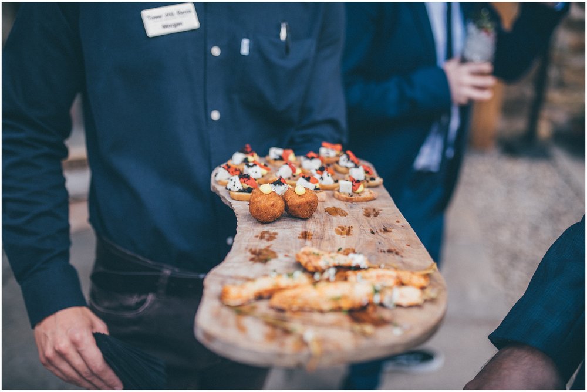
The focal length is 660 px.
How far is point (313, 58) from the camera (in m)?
1.079
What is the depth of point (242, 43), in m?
1.009
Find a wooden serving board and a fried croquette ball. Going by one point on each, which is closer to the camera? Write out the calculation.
Wooden serving board: pixel (312, 327), depth: about 64.8 cm
Fried croquette ball: pixel (300, 203), depth: about 81.4 cm
Compare the depths: 64.8 < 81.4
Closer to the camera: wooden serving board
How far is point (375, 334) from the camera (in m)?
0.640
